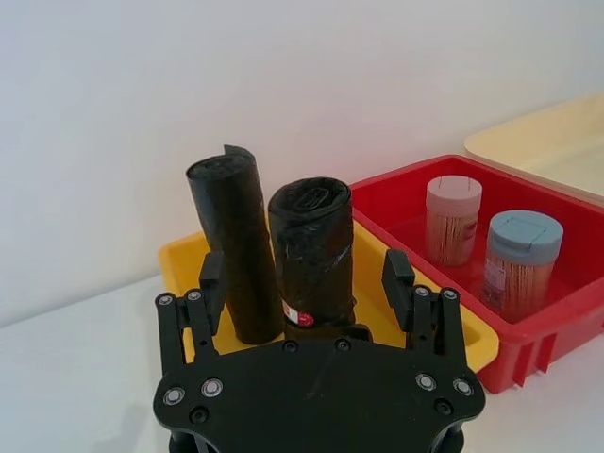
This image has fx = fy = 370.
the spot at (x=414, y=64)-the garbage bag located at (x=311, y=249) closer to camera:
The garbage bag located at (x=311, y=249).
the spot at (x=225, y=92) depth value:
39.3 centimetres.
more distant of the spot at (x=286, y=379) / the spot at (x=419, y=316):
The spot at (x=419, y=316).
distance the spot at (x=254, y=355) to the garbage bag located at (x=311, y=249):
9.1 centimetres.
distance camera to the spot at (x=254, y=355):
10.9 centimetres.
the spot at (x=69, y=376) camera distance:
33.1 centimetres.
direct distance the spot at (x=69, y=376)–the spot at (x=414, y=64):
50.7 centimetres.
